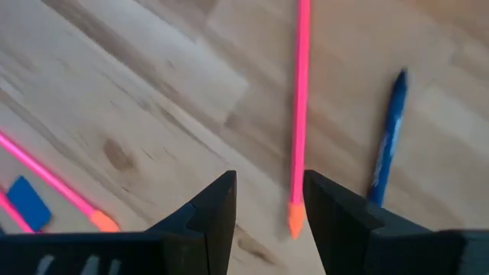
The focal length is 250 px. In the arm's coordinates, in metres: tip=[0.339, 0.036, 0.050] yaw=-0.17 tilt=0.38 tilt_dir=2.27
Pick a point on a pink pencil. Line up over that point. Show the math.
Pink pencil: pixel (301, 106)
Where the gripper would land: (290, 155)
Error right in the picture ≈ 0.006 m
Error up in the picture ≈ 0.032 m
Picture right, in the arm's axes = (cos(yaw), sin(yaw)) = (cos(-0.17), sin(-0.17)) = (0.986, -0.169)
Picture up, in the arm's axes = (-sin(yaw), cos(yaw)) = (0.169, 0.986)
Move = error right * picture right + error up * picture up = 0.006 * (0.986, -0.169) + 0.032 * (0.169, 0.986) = (0.011, 0.031) m
Target = tip + move = (0.339, 0.036) + (0.011, 0.031) = (0.350, 0.067) m
Length of the move = sqrt(0.011^2 + 0.031^2) = 0.033 m
Lined up before moving (within 0.02 m)? 0.033 >= 0.02, so no
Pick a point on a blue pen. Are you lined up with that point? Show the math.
Blue pen: pixel (389, 137)
Where the gripper would land: (290, 155)
Error right in the picture ≈ 0.058 m
Error up in the picture ≈ 0.014 m
Picture right, in the arm's axes = (cos(yaw), sin(yaw)) = (cos(-0.17), sin(-0.17)) = (0.986, -0.169)
Picture up, in the arm's axes = (-sin(yaw), cos(yaw)) = (0.169, 0.986)
Move = error right * picture right + error up * picture up = 0.058 * (0.986, -0.169) + 0.014 * (0.169, 0.986) = (0.060, 0.004) m
Target = tip + move = (0.339, 0.036) + (0.060, 0.004) = (0.399, 0.040) m
Length of the move = sqrt(0.060^2 + 0.004^2) = 0.060 m
Lined up (within 0.02 m)? 0.060 >= 0.02, so no
